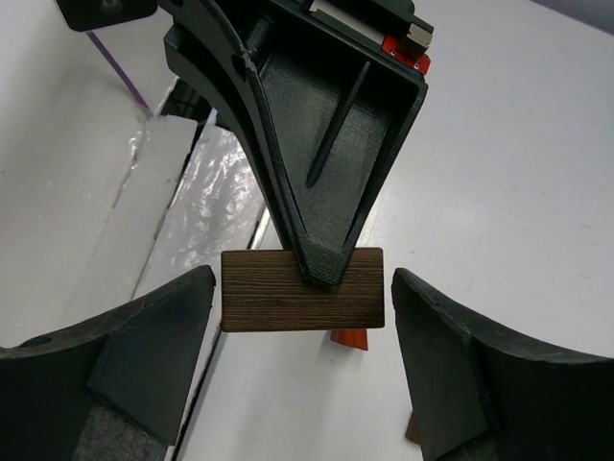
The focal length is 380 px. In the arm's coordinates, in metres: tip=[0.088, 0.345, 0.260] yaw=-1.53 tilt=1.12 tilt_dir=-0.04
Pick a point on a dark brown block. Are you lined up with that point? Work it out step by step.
Dark brown block: at (267, 297)
Going straight down, the gripper lands at: (301, 275)
Offset right in the picture: about -0.013 m
Offset up in the picture: about -0.008 m
Picture right, in the arm's axes = (cos(yaw), sin(yaw)) = (cos(-1.53), sin(-1.53)) = (0.041, -0.999)
Picture up, in the arm's axes = (-sin(yaw), cos(yaw)) = (0.999, 0.041)
Move = offset right * picture right + offset up * picture up = -0.013 * (0.041, -0.999) + (-0.008) * (0.999, 0.041) = (-0.009, 0.013) m
New position = tip + move = (0.088, 0.345) + (-0.009, 0.013) = (0.079, 0.358) m
Distance to move = sqrt((-0.009)^2 + 0.013^2) = 0.016 m
Lined up (within 0.02 m)? 0.016 < 0.02, so yes
